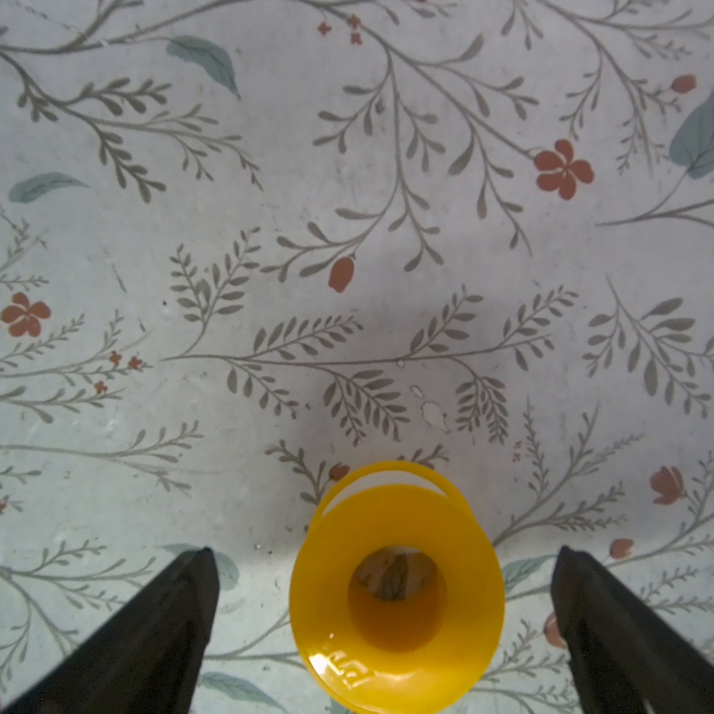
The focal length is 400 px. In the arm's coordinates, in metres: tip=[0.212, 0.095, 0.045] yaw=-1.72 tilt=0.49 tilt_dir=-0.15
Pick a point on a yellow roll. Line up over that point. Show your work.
Yellow roll: pixel (401, 655)
Spot straight below the gripper: (384, 559)
Offset right in the image ≈ 0.005 m
Offset up in the image ≈ -0.025 m
Image right, in the arm's axes = (cos(yaw), sin(yaw)) = (cos(-1.72), sin(-1.72)) = (-0.149, -0.989)
Image up, in the arm's axes = (-sin(yaw), cos(yaw)) = (0.989, -0.149)
Move = offset right · image right + offset up · image up = 0.005 · (-0.149, -0.989) + (-0.025) · (0.989, -0.149) = (-0.025, -0.001) m
Goal = tip + move = (0.212, 0.095) + (-0.025, -0.001) = (0.187, 0.094) m
Length of the move = √((-0.025)² + (-0.001)²) = 0.025 m
Lined up already (within 0.02 m)? 0.025 ≥ 0.02, so no
